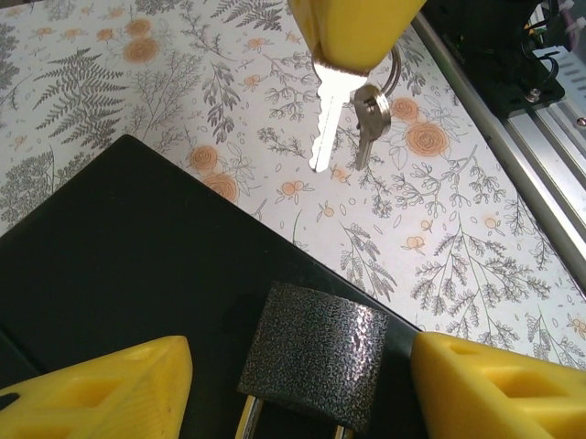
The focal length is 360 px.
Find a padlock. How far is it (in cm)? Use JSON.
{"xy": [316, 361], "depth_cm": 8.0}
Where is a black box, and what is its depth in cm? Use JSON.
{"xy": [138, 257], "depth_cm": 11.9}
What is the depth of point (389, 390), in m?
0.094
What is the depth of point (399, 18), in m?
0.085
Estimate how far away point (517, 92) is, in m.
0.347
